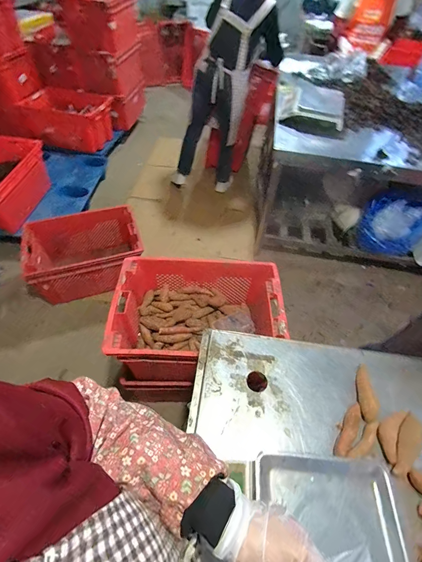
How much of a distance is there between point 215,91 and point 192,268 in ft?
4.39

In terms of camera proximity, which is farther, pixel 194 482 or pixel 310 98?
pixel 310 98

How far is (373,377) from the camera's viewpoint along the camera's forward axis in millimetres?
731

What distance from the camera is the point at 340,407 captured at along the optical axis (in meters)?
0.70

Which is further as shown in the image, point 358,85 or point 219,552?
point 358,85

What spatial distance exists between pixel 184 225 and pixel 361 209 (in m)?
1.18

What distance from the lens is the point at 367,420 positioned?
0.65 metres

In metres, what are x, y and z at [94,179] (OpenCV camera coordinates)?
(-0.920, -0.809, 2.293)

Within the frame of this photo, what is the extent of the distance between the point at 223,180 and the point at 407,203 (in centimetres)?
136.3

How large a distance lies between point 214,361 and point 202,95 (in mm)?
2042

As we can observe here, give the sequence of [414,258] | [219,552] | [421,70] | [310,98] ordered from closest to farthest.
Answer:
1. [219,552]
2. [310,98]
3. [414,258]
4. [421,70]

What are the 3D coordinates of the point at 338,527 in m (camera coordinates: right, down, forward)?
(0.216, 0.417, 0.489)

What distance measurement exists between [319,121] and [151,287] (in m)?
1.27

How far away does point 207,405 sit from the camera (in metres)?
0.67

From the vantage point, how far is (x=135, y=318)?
4.080 feet

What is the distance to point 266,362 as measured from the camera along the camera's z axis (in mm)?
738

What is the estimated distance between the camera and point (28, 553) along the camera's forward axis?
16.3 cm

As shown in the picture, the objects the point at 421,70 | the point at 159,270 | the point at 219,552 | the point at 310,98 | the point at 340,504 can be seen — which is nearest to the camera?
the point at 219,552

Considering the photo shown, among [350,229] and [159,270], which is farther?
[350,229]

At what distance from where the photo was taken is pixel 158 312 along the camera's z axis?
127.0cm

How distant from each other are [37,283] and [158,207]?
1.14m

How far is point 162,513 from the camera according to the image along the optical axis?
303 mm

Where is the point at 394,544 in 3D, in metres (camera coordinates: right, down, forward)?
(0.298, 0.428, 0.469)
